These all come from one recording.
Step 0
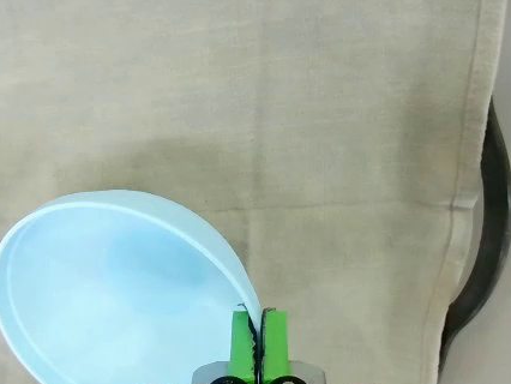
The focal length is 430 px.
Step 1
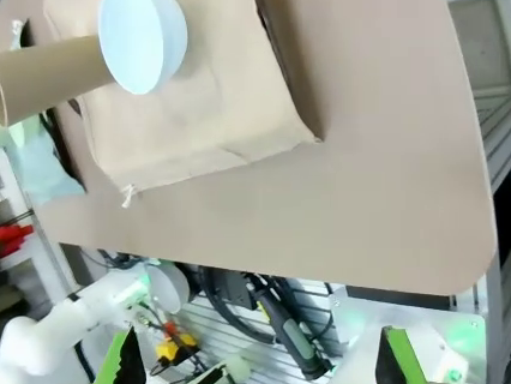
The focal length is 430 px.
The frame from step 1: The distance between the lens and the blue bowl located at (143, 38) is 38 centimetres.
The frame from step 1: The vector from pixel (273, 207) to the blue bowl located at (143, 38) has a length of 21 centimetres.
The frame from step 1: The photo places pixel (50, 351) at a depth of 89 centimetres.
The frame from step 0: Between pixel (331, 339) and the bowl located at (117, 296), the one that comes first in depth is the bowl located at (117, 296).
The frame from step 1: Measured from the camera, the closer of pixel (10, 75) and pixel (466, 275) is pixel (466, 275).
